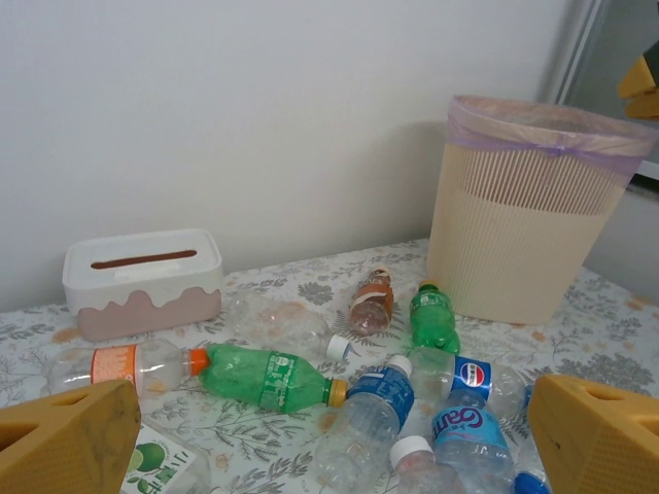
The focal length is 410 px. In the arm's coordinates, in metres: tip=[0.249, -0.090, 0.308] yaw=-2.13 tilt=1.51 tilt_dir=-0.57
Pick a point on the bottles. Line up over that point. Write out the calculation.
Bottles: pixel (273, 376)
Spot straight below the gripper: below the picture
Gap right in the picture: about -0.040 m
Gap up in the picture: about 0.241 m
Picture right, in the arm's axes = (cos(yaw), sin(yaw)) = (cos(-2.13), sin(-2.13)) = (-0.531, -0.848)
Picture up, in the arm's axes = (-sin(yaw), cos(yaw)) = (0.848, -0.531)
Move = gap right * picture right + gap up * picture up = -0.040 * (-0.531, -0.848) + 0.241 * (0.848, -0.531) = (0.226, -0.094) m
Goal = tip + move = (0.249, -0.090) + (0.226, -0.094) = (0.475, -0.184) m
Length of the move = sqrt(0.226^2 + (-0.094)^2) = 0.245 m
Lined up before the move (within 0.02 m)? 0.245 >= 0.02, so no
